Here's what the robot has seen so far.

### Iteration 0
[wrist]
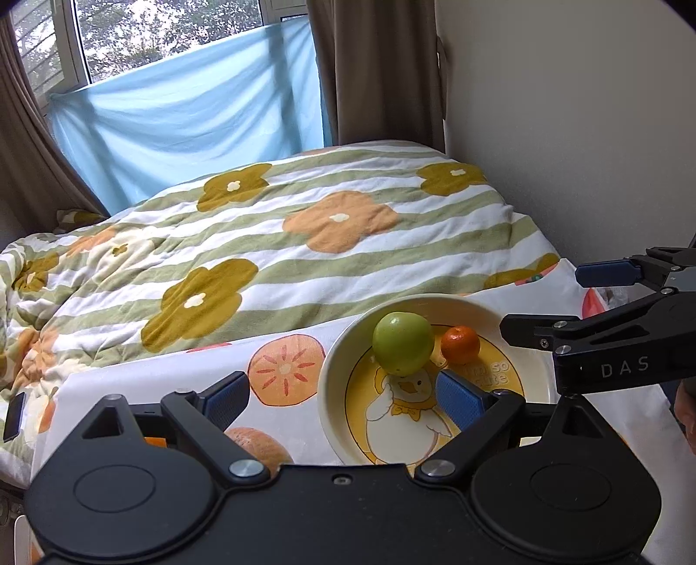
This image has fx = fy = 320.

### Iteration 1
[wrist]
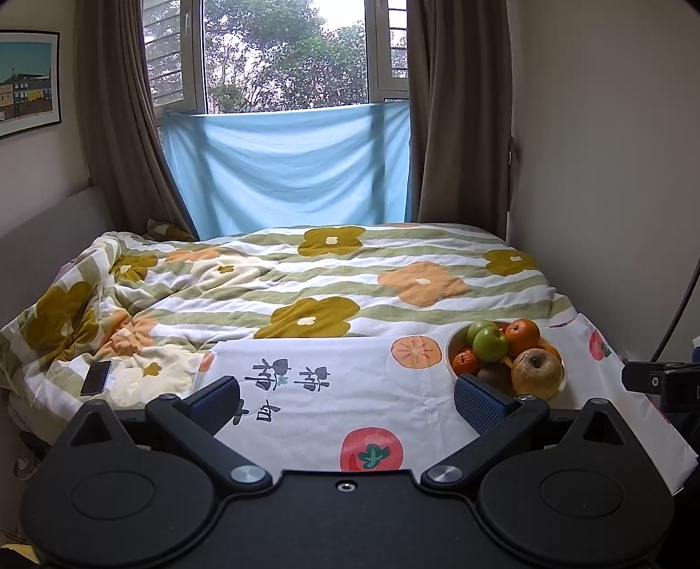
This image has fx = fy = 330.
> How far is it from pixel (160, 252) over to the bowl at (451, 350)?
129.0 cm.
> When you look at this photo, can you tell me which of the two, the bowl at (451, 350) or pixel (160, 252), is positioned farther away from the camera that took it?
Pixel (160, 252).
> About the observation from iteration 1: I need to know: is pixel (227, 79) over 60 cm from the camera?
Yep.
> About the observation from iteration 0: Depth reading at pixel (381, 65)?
106.2 cm.
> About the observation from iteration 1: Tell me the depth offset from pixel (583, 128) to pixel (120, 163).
47.8 cm.
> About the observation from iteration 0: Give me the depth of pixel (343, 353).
28.8 cm.
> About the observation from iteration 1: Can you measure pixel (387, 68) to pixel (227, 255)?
121.4 cm.
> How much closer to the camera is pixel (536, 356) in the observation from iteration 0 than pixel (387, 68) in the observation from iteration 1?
119.1 cm.
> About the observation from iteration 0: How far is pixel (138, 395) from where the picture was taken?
30.3 cm.
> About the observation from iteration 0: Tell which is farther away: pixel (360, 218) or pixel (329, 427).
Pixel (360, 218).
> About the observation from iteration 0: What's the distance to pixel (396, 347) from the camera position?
26.4 cm.
